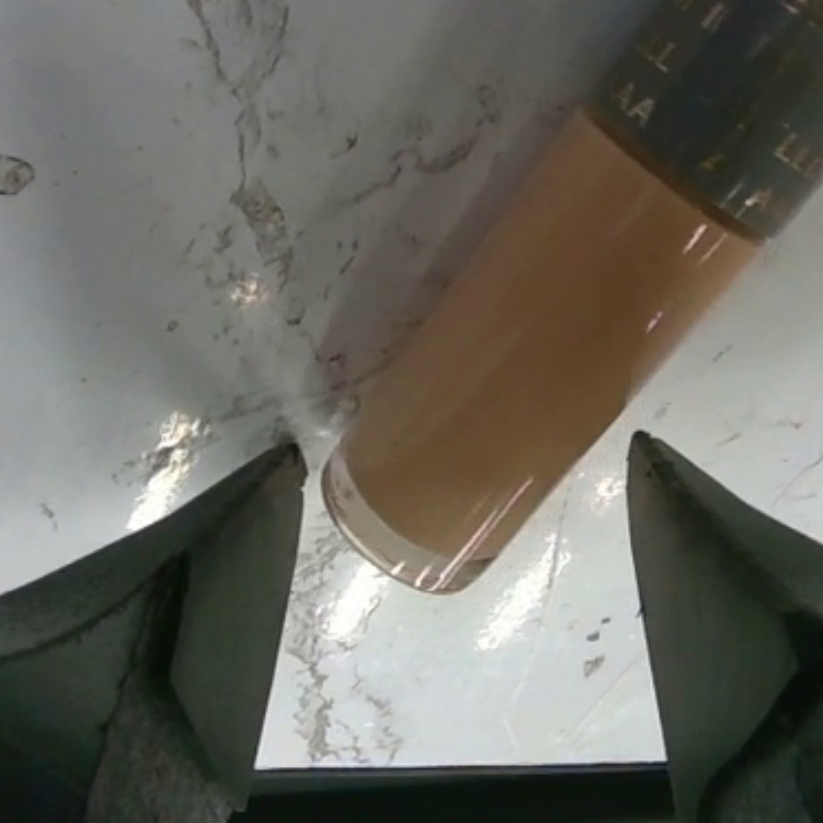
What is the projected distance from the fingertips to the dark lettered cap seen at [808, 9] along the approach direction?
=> The dark lettered cap seen at [808, 9]: 1.7 centimeters.
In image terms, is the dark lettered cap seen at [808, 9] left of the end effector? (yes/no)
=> No
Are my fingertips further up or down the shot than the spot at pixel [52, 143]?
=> The fingertips are further down in the shot.
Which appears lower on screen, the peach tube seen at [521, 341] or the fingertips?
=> In the image, the fingertips appear lower than the peach tube seen at [521, 341].
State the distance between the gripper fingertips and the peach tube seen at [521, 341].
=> 3.6 centimeters from the fingertips.
